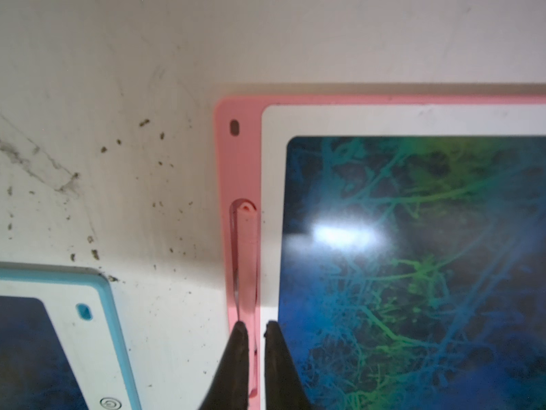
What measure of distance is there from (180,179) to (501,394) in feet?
0.73

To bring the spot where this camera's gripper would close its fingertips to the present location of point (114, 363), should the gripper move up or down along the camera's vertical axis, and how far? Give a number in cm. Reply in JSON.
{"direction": "down", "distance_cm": 3.2}

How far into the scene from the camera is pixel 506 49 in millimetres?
75

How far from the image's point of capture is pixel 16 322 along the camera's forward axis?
4.12 inches

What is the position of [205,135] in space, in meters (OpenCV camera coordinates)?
(-0.024, -0.023, 0.079)

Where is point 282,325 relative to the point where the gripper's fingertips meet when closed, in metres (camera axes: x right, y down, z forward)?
(0.011, 0.007, 0.020)

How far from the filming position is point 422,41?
0.07 meters

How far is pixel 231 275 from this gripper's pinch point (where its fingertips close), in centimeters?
2.5

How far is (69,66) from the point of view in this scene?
68 mm

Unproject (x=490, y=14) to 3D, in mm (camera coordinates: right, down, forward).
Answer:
(63, -52, 70)

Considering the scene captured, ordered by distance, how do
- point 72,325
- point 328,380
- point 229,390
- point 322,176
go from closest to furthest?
point 229,390, point 322,176, point 72,325, point 328,380

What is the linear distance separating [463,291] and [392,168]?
0.240 feet

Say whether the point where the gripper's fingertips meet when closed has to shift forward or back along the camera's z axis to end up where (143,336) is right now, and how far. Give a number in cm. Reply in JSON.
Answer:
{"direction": "forward", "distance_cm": 2.4}

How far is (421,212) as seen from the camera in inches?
3.66

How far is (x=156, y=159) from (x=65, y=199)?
0.04m

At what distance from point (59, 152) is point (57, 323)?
0.271ft

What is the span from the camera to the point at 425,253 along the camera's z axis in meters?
0.10

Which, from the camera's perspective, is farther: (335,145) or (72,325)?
(72,325)

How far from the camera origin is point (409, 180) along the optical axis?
0.09 meters

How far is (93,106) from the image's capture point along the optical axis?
0.07 meters

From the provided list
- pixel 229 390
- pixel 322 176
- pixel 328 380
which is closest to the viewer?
pixel 229 390

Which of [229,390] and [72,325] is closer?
[229,390]

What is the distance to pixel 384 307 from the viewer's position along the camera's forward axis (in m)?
0.11

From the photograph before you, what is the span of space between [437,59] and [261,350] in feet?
0.45

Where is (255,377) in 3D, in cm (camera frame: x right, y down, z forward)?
(-1.1, 9.2, 13.1)
